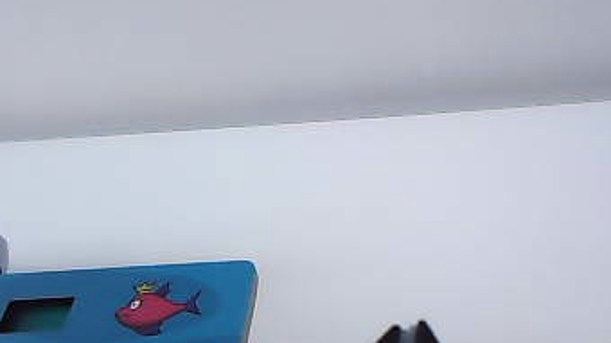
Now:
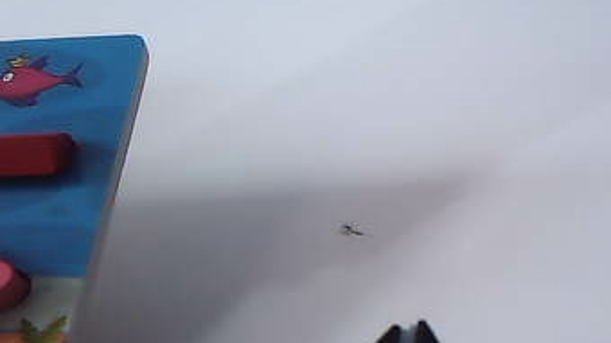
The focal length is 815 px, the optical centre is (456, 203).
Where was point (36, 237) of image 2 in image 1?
out of view
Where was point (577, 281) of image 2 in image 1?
out of view
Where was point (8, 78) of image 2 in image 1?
[135, 305]
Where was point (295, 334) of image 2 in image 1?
out of view
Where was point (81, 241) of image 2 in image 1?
out of view
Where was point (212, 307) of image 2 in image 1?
out of view
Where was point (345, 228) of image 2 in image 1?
out of view
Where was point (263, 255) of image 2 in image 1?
out of view
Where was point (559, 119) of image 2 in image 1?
out of view
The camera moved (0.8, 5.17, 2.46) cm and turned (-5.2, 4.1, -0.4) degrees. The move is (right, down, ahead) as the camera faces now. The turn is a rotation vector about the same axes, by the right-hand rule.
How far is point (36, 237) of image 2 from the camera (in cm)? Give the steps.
Match in image 1: out of view, so can't triangulate
Estimated depth ≈ 23.6 cm
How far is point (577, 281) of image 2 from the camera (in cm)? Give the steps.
Match in image 1: out of view, so can't triangulate
Estimated depth ≈ 26.4 cm
